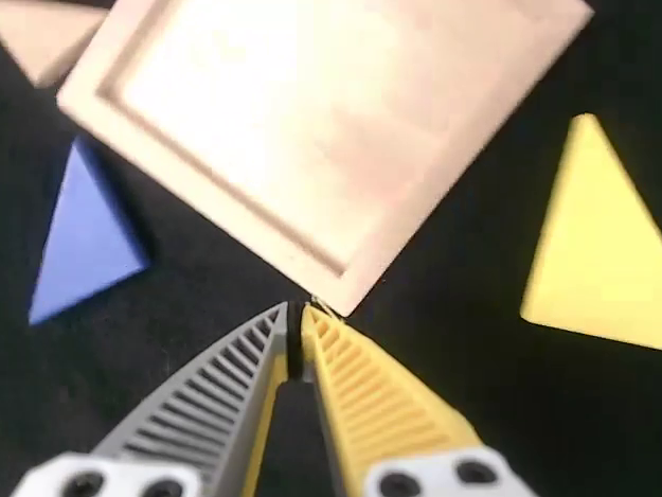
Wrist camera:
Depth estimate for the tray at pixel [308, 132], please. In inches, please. 6.3
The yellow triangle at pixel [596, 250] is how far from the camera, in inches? 6.4
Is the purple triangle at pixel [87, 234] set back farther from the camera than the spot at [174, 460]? yes
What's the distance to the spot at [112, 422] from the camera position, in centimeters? 18.1
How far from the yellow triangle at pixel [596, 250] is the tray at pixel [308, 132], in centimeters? 10.4
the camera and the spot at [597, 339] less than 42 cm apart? yes
